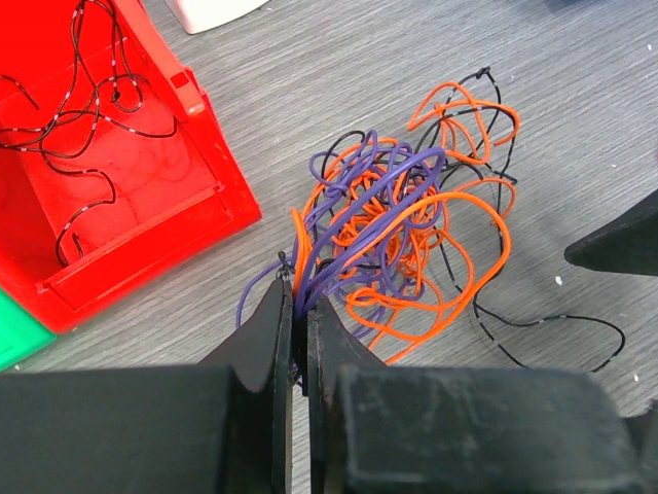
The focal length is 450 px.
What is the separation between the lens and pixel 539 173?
10.66 inches

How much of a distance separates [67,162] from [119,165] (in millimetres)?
33

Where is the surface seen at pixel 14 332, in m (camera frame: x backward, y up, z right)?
(-0.202, -0.041, -0.149)

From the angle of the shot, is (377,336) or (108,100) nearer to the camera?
(377,336)

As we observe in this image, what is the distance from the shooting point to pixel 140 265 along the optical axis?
21.7 centimetres

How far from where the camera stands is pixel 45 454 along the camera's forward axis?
0.030 meters

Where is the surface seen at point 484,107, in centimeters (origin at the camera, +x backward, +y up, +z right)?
(-27.8, 8.6, 9.6)

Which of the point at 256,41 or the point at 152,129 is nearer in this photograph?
the point at 152,129

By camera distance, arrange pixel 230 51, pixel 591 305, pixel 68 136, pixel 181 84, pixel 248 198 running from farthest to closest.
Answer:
1. pixel 230 51
2. pixel 68 136
3. pixel 591 305
4. pixel 248 198
5. pixel 181 84

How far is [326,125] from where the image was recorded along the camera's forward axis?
279 mm

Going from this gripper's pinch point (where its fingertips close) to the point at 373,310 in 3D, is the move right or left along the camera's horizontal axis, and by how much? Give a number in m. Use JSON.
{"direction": "right", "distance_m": 0.033}

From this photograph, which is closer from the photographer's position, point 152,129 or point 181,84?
point 181,84

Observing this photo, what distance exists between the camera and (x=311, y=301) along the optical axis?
12.6 centimetres

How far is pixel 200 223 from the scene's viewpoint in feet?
0.730

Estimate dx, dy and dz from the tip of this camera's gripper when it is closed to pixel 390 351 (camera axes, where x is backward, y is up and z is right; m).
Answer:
(-0.092, -0.038, 0.042)

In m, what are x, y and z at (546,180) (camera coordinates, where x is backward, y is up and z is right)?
(-0.270, 0.040, 0.130)

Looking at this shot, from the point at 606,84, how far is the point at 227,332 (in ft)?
0.919

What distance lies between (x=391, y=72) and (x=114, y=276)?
0.207m

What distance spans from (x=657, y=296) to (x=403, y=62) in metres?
0.203

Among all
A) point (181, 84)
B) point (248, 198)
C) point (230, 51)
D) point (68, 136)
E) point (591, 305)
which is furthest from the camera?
point (230, 51)

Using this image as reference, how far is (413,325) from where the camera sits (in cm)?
24.5

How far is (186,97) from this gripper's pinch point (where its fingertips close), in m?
0.110

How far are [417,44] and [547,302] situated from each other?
181 mm

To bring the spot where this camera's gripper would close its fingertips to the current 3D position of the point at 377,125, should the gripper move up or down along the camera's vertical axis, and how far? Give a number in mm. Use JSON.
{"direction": "up", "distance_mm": 95}

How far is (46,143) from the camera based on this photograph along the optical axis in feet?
0.886

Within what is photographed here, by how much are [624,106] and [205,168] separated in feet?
0.865

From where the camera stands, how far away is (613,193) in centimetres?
26.8
